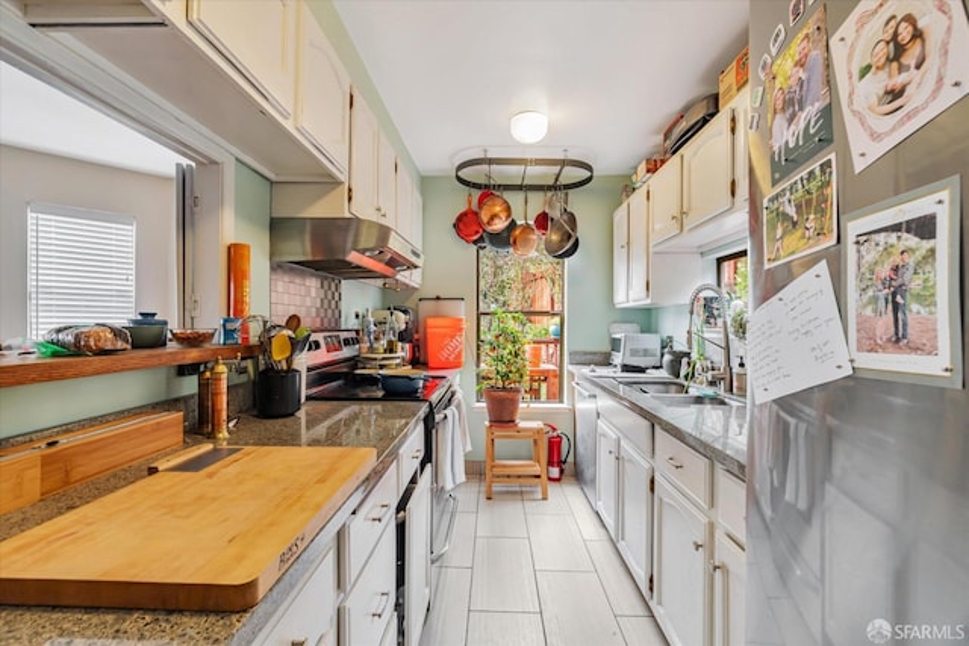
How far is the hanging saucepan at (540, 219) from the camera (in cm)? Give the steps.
Edges: (548, 212), (536, 232)
True span ≈ 18.7 cm
Span in the image = sqrt((548 - 536)^2 + (232 - 212)^2) = 23 px
Focal length ≈ 420 px
Depth = focal length * true span / span in the image = 420 * 18.7 / 23 = 341.5 cm
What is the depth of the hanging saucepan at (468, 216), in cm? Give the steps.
Edges: (467, 195), (480, 239)
True span ≈ 35.6 cm
Span in the image = sqrt((480 - 467)^2 + (239 - 195)^2) = 46 px
Depth = focal length * true span / span in the image = 420 * 35.6 / 46 = 325.0 cm
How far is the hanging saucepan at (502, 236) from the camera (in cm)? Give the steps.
Edges: (488, 245), (515, 220)
True span ≈ 29.5 cm
Span in the image = sqrt((515 - 488)^2 + (245 - 220)^2) = 37 px
Depth = focal length * true span / span in the image = 420 * 29.5 / 37 = 334.9 cm
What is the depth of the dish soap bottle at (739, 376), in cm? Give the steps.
Edges: (739, 356), (739, 396)
True span ≈ 18.5 cm
Span in the image = 396 - 356 = 40 px
Depth = focal length * true span / span in the image = 420 * 18.5 / 40 = 194.2 cm
